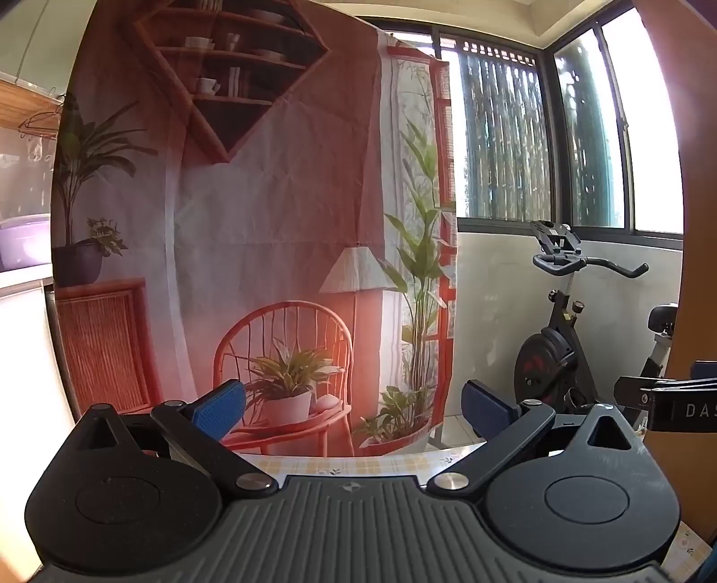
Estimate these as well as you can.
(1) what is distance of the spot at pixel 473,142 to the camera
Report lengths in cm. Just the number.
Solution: 163.4
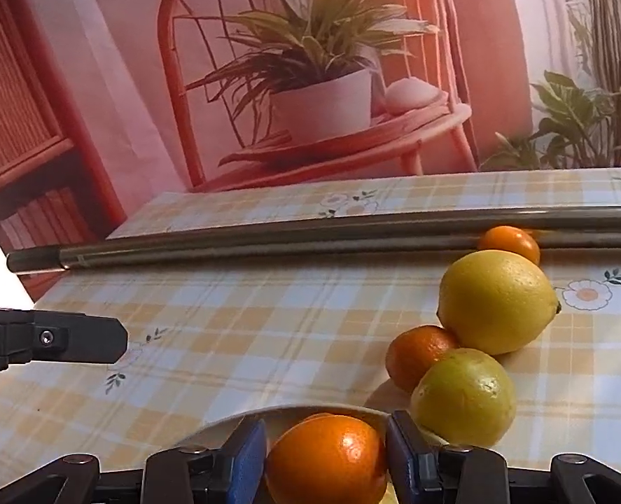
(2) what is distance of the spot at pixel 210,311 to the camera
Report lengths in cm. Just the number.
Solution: 39.1
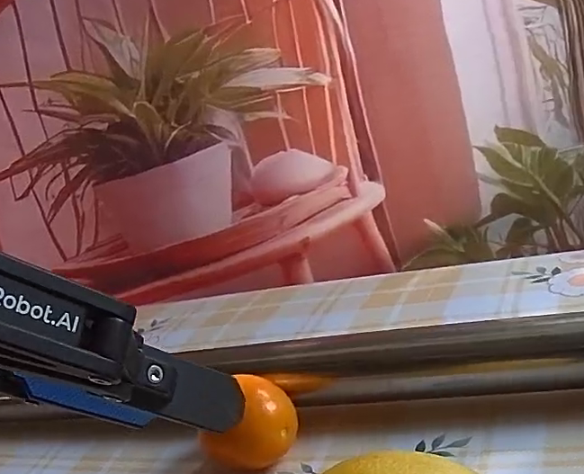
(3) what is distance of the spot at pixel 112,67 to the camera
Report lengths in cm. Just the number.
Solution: 63.7
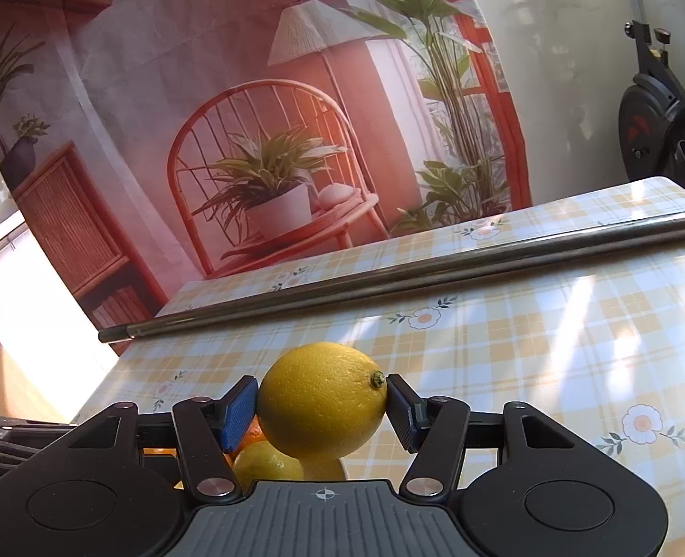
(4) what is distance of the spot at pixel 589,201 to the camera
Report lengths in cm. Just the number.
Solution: 38.3
